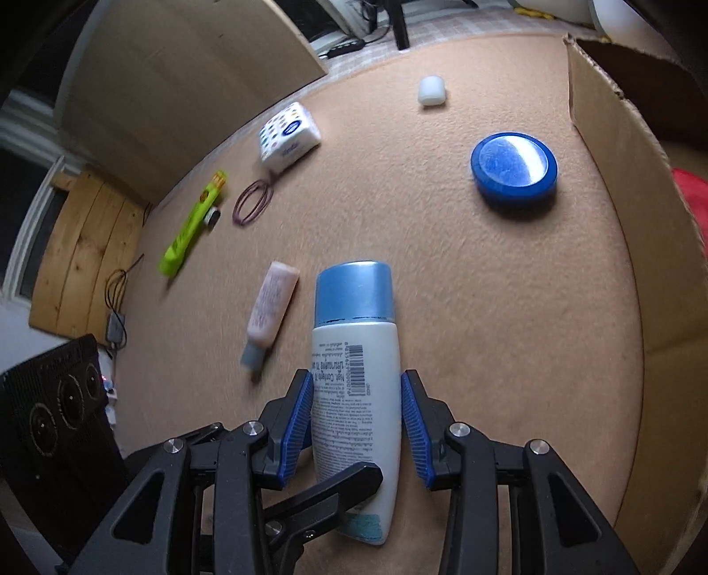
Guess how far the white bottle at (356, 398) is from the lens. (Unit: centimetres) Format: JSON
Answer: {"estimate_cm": 10.7}
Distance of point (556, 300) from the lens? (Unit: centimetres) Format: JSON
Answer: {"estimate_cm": 10.1}
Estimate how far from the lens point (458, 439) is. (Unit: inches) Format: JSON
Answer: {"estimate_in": 2.8}
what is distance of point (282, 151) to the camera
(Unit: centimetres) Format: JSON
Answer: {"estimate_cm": 21.1}
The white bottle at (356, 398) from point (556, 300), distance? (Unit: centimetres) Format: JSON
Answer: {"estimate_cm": 10.1}
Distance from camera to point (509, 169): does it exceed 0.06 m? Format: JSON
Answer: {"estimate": true}
